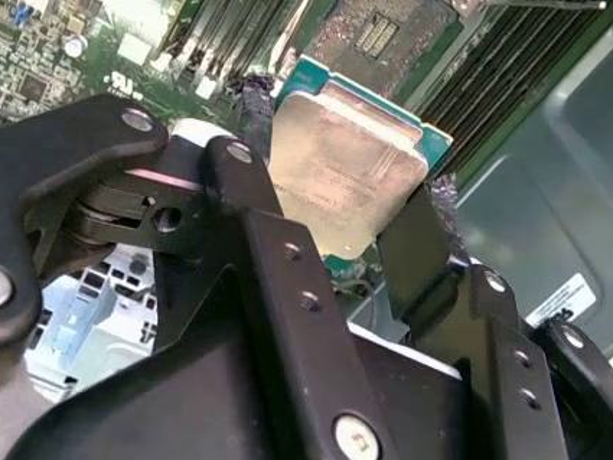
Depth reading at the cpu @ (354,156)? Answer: 14.2 centimetres
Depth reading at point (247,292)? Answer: 8.0 centimetres
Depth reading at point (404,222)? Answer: 14.9 centimetres
